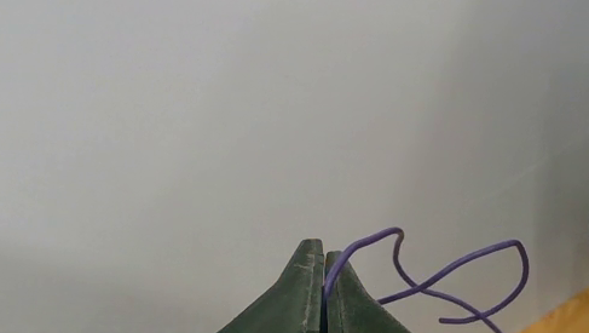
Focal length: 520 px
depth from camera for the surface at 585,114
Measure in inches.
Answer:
Around 22.9 inches.
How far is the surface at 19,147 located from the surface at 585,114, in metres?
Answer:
Around 0.574 metres.
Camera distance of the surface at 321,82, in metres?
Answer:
Around 0.477 metres.
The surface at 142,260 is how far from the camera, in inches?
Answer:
Around 19.3 inches.
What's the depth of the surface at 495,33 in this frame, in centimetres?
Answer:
Around 51.0 centimetres.
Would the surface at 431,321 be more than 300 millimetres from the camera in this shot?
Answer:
Yes.
